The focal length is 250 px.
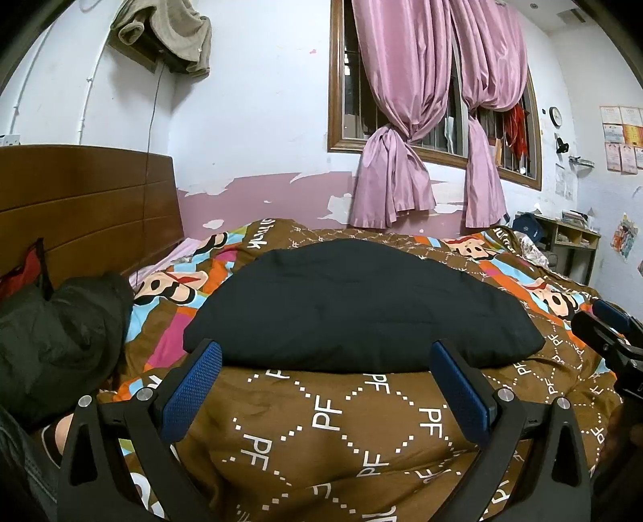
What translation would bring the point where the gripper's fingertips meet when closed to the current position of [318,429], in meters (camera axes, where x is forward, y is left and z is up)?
(0.060, 0.003, -0.110)

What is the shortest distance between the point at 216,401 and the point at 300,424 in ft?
0.276

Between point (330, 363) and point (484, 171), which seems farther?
point (484, 171)

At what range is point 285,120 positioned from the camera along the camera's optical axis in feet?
3.759

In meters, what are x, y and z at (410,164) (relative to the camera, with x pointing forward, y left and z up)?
(1.238, -0.491, 0.597)

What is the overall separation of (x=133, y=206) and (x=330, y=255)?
899 mm

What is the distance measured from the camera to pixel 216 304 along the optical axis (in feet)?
0.855

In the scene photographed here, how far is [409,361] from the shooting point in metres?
0.247

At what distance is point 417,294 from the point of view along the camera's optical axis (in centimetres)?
28.7

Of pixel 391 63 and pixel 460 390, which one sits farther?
pixel 391 63

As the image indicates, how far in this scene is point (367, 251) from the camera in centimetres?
38.8

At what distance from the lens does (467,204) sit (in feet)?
4.492

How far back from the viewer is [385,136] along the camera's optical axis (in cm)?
118.9

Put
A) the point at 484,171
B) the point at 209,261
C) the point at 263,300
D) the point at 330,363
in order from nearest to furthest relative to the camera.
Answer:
the point at 330,363 → the point at 263,300 → the point at 209,261 → the point at 484,171

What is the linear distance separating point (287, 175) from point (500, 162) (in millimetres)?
1474

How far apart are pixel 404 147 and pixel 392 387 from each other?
1.326 metres

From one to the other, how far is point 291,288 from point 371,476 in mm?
224

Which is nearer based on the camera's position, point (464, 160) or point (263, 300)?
point (263, 300)

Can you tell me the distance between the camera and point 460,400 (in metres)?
0.071

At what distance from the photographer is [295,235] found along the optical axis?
3.184 feet

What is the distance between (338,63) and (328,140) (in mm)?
516

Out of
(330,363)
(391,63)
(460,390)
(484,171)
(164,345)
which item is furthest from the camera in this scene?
(484,171)

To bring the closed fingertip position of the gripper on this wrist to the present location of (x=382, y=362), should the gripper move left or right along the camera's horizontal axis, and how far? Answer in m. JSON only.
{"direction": "right", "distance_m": 0.064}

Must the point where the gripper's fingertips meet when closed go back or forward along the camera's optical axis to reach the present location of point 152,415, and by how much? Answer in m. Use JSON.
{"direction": "back", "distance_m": 0.076}

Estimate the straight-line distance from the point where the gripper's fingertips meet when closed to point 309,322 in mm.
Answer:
115

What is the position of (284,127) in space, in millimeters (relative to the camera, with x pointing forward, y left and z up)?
(1159, 206, 770)

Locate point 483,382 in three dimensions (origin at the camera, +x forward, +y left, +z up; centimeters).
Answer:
(6.8, -5.8, -4.0)
